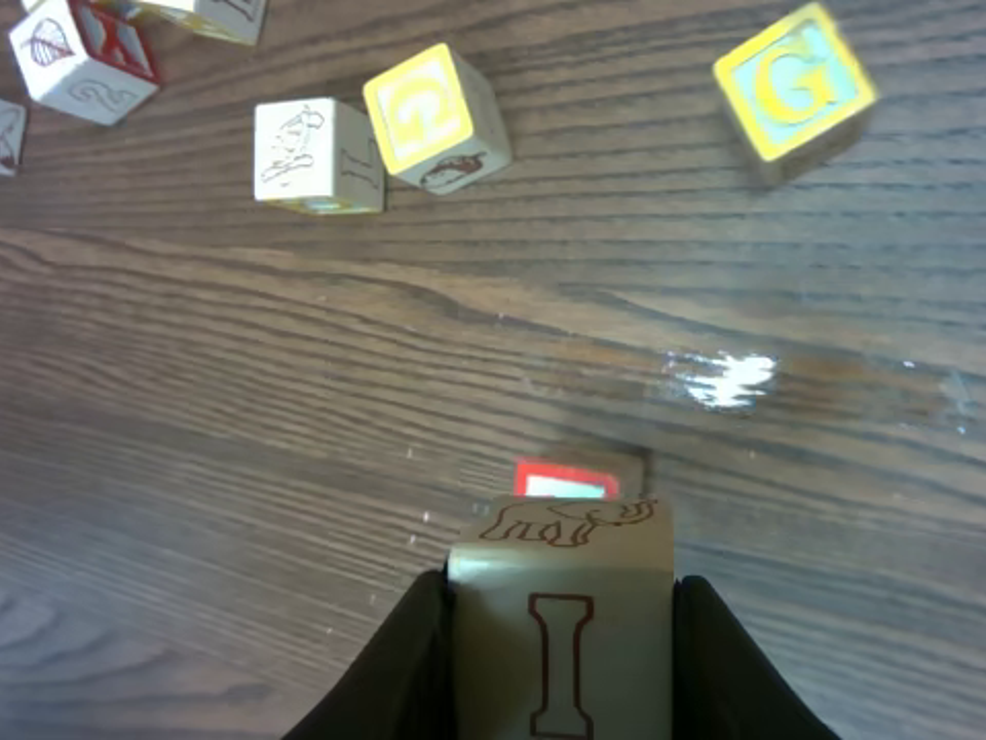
<question>in the image, relative to the plain cube located at x=315, y=153, is the pale cube located at x=559, y=615 left or right?
A. left
B. right</question>
<answer>B. right</answer>
<question>The plain cube located at x=315, y=153 is where the pale cube located at x=559, y=615 needs to go. Does it have to move closer to the camera or farther from the camera?
A. closer
B. farther</question>
<answer>B. farther</answer>
